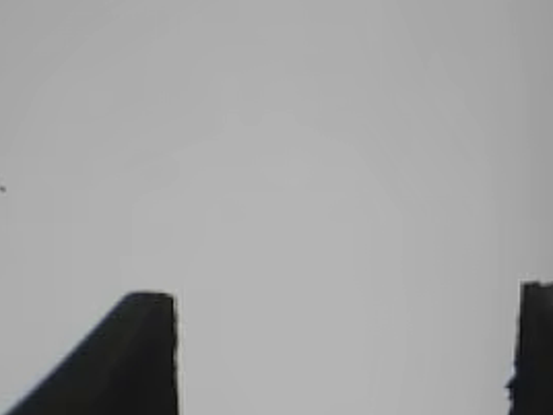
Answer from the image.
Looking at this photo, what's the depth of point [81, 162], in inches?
Roughly 14.1 inches from the viewpoint.
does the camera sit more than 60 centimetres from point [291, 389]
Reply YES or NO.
NO
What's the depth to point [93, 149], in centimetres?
It's 35.7 centimetres away.
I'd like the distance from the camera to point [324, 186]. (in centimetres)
Approximately 34.5 centimetres.
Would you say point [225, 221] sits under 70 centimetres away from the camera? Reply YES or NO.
YES
